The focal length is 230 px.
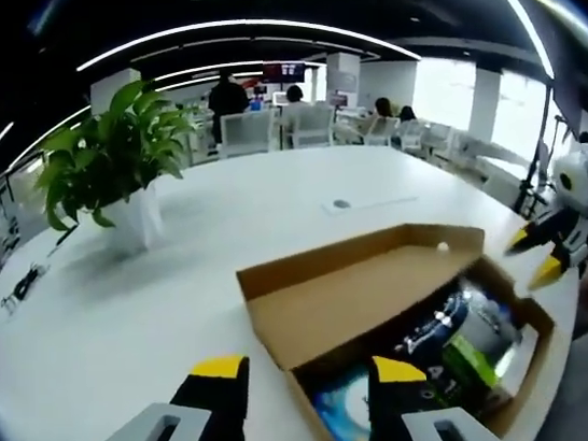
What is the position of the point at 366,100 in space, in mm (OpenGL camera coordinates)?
(1936, 3448, -5542)

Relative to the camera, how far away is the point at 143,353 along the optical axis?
0.700ft

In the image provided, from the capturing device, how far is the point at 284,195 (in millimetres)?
591

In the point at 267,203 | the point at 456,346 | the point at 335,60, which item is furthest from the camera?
the point at 335,60

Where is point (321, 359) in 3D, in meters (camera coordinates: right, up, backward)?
(0.019, -0.101, -0.143)

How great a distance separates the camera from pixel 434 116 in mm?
4028

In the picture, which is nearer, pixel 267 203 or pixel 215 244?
pixel 215 244

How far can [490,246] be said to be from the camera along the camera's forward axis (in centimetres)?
38.9

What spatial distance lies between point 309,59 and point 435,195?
667.6cm

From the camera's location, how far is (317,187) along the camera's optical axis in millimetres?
631

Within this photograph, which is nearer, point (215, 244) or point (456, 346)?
point (456, 346)

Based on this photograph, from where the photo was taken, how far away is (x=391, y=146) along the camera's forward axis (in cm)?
307.6

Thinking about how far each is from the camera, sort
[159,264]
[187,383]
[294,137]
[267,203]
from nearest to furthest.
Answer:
[187,383], [159,264], [267,203], [294,137]

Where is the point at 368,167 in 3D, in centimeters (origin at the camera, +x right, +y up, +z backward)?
(27.7, 20.7, -81.4)

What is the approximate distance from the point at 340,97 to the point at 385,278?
12.058 ft

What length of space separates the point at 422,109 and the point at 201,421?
5788 millimetres

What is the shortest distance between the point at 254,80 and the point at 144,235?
6.857m

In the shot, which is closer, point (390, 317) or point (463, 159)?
point (390, 317)

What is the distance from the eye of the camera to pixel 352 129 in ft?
9.568

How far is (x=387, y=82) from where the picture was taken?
477.9 centimetres

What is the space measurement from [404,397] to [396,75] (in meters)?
6.314

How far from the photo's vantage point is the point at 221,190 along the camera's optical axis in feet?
2.089

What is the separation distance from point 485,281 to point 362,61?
7.080 metres
